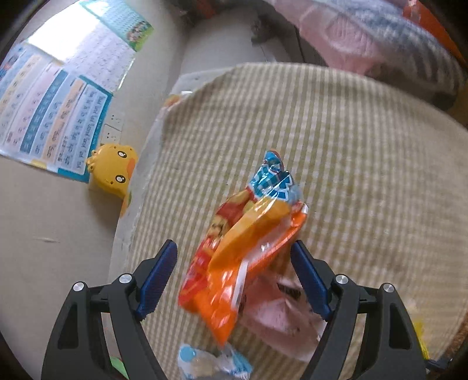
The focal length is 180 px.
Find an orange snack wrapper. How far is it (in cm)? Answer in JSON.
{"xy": [259, 222], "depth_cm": 11.4}
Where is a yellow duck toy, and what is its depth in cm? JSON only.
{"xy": [111, 164], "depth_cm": 46.7}
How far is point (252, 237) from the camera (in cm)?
11.1
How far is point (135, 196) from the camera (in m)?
0.244
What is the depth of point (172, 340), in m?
0.177
